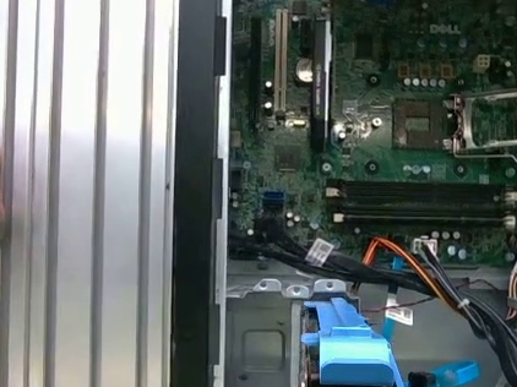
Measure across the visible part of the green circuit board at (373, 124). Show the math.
Real size ≈ 20.2 cm
Edge pixels: (368, 238), (380, 5)
Size in the image = √((380 − 368)² + (238 − 5)²) = 233 px
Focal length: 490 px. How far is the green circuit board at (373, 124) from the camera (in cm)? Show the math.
Distance from the camera = focal length × real size / size in the image = 490 × 20.2 / 233 = 42.5 cm
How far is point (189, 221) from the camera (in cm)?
24.9
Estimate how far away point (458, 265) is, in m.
0.41
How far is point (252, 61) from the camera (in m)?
0.41
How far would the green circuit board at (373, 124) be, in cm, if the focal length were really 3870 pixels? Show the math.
Distance from the camera = focal length × real size / size in the image = 3870 × 20.2 / 233 = 335.5 cm
